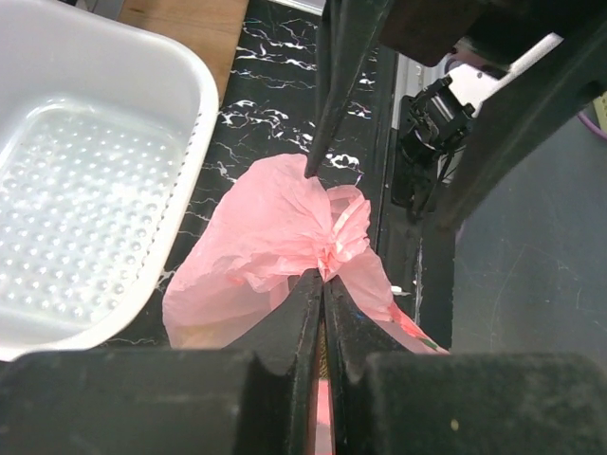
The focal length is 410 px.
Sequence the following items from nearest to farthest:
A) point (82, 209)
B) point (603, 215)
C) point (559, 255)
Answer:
point (82, 209) < point (559, 255) < point (603, 215)

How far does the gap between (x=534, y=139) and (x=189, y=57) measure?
1.285ft

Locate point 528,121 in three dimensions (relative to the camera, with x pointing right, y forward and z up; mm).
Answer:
(85, 149, 40)

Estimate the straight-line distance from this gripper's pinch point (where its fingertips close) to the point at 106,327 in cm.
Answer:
26.3

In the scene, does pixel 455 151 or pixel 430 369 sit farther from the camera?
pixel 455 151

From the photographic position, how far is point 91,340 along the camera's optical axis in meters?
0.34

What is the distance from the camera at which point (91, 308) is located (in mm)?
479

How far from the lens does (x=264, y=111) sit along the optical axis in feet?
2.03

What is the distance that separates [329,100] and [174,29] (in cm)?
56.3

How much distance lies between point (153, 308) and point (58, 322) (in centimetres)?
9.8

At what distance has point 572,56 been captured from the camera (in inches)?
5.32

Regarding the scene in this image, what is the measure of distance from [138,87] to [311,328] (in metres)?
0.51

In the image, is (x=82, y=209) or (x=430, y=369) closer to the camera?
(x=430, y=369)

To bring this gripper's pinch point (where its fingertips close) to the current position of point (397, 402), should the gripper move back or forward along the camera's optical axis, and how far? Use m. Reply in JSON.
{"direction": "back", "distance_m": 0.119}

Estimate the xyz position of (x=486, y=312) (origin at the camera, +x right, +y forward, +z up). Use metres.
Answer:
(0.264, 0.574, -0.123)

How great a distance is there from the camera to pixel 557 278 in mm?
617

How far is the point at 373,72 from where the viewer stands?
68.6 cm

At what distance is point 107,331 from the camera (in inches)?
13.45

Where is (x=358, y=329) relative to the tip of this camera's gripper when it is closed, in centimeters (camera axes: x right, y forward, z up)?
(0.6, -6.0, -0.3)

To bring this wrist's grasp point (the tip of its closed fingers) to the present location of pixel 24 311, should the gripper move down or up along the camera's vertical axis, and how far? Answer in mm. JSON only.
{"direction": "down", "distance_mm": 73}

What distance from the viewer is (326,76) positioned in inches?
7.47

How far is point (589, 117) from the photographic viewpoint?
0.75 metres

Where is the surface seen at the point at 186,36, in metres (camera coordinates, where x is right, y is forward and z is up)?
(-0.173, 0.622, 0.285)

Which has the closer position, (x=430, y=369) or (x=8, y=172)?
(x=430, y=369)

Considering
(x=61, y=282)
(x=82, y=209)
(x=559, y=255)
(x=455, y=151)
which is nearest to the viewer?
(x=61, y=282)

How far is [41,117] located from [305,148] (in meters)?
0.35

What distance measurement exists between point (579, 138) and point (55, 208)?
2.805 ft
